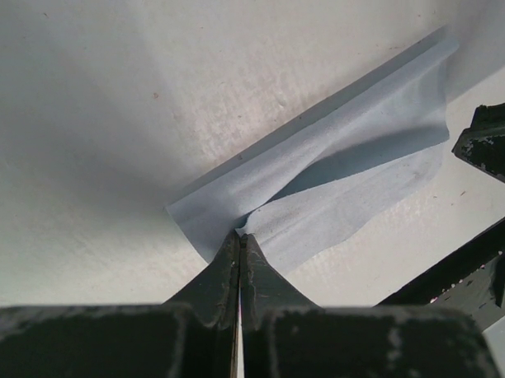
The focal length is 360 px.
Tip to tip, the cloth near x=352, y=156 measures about 13.4 centimetres.
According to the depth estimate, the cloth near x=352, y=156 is 16.0 centimetres from the camera.
